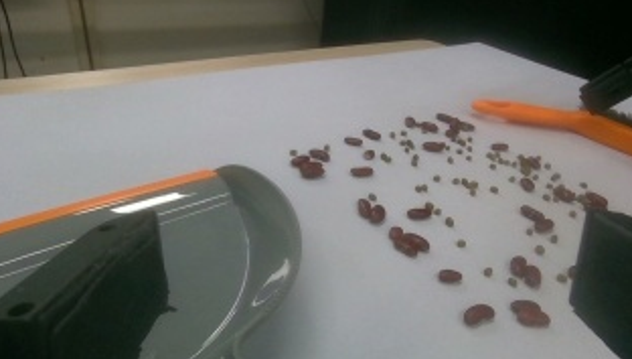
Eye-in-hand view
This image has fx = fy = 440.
Is it the surface at (351, 17) or the surface at (624, 331) that's farther from the camera?
the surface at (351, 17)
Please estimate how far the surface at (343, 49) lies from the surface at (369, 21). Give it in mm.
957 millimetres
From this vantage point, how far off is the surface at (343, 49), in mm?
654 millimetres
How distant is the surface at (624, 331) from the surface at (140, 118), in mm?
338 millimetres
